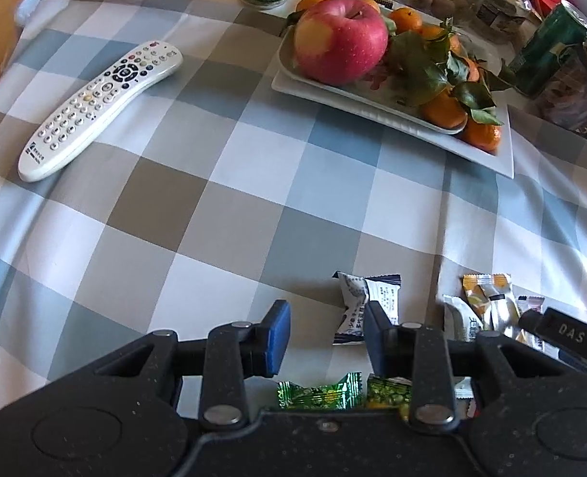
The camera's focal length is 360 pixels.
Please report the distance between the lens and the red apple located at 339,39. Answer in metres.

0.232 m

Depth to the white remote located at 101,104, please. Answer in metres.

0.256 m

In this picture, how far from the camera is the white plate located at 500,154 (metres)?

0.302 m

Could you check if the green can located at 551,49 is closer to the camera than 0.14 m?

no

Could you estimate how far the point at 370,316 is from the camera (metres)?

0.124 m

